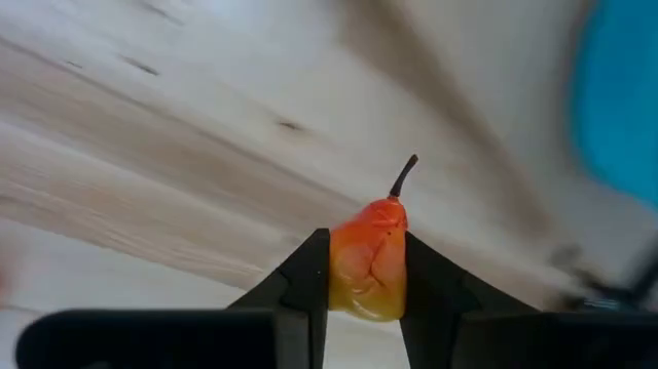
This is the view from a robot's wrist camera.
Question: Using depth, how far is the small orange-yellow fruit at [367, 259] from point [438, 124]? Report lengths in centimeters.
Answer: Best guess: 15.6 cm.

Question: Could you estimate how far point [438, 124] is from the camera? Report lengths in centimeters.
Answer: Its depth is about 21.9 cm.

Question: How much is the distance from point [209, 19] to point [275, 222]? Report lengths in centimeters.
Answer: I get 11.5 cm.

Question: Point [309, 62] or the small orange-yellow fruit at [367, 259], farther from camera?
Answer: My answer is point [309, 62].

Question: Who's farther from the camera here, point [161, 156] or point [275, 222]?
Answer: It would be point [275, 222].

